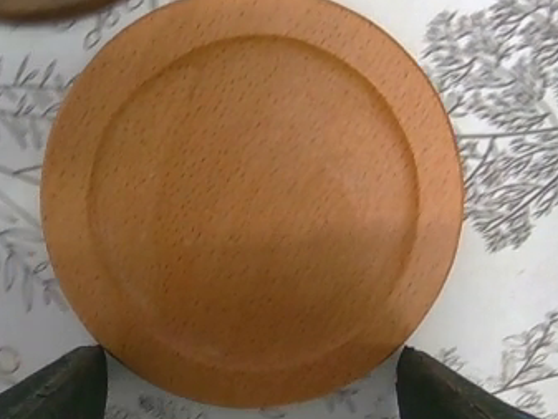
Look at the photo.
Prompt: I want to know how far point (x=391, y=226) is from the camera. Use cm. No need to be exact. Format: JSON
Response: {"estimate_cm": 14}

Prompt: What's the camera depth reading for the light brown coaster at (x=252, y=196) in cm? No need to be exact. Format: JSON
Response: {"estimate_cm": 14}

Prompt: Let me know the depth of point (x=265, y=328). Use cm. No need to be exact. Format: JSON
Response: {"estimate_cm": 14}

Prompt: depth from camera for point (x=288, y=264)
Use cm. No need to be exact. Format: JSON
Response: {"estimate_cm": 14}

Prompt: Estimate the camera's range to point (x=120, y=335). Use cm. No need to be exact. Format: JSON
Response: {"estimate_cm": 14}

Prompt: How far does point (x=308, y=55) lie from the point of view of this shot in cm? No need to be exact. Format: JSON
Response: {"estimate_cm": 13}

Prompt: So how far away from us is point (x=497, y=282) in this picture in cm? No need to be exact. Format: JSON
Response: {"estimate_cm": 15}

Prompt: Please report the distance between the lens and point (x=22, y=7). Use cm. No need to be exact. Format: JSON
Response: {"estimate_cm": 13}

